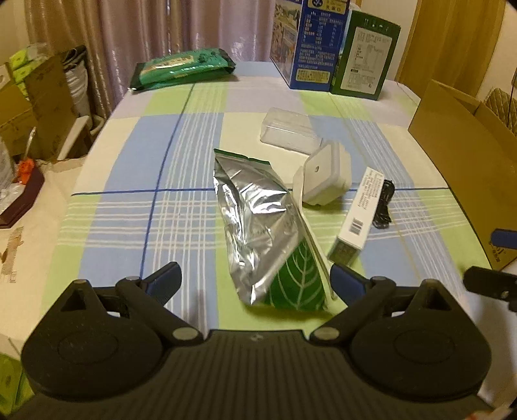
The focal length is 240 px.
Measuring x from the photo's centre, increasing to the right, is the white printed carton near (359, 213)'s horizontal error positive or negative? positive
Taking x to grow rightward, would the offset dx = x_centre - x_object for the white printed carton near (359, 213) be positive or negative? negative
